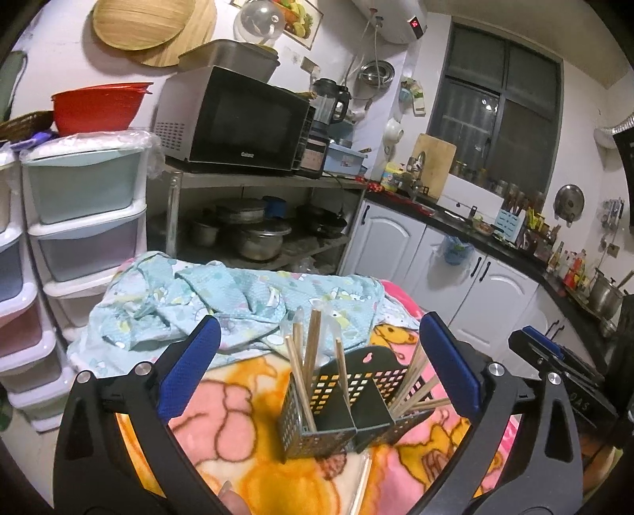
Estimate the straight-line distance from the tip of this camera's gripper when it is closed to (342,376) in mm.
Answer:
153

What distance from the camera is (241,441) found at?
23.7cm

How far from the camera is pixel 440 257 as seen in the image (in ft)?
4.281

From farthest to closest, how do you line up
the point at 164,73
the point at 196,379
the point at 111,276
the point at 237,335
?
the point at 164,73, the point at 111,276, the point at 237,335, the point at 196,379

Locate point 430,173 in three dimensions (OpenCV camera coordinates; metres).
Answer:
(0.881, -0.612, 1.680)

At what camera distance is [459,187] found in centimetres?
161.9

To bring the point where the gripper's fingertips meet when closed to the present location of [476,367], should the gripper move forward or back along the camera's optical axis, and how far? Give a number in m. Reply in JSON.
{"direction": "back", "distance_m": 0.065}

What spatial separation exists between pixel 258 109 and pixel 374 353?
2.174 ft

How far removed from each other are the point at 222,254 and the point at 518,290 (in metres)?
1.581

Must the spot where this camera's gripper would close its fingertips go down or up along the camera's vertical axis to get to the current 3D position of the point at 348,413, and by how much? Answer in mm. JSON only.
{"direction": "down", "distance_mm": 143}

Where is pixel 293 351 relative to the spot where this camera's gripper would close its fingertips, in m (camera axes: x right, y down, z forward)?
(-0.022, 0.061, 0.091)

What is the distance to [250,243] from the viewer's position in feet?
2.974

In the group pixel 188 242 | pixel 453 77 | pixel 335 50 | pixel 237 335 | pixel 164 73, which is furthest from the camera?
pixel 453 77

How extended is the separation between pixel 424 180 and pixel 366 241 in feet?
2.385

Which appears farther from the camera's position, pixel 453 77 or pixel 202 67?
pixel 453 77

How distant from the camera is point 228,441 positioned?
23.0 cm

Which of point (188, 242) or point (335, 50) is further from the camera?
point (335, 50)

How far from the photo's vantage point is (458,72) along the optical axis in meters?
1.439

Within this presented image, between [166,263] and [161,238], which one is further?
[161,238]

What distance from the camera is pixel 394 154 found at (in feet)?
6.023

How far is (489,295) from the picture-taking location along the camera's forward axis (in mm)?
1172

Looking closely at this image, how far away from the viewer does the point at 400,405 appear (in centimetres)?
26.3

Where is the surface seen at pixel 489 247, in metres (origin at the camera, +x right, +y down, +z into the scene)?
(0.978, -0.031, 1.134)

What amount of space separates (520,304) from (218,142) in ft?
5.494

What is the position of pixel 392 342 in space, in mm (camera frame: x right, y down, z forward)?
(172, 204, 510)

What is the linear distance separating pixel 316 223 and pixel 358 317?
2.939 feet

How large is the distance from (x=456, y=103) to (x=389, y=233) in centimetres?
142.4
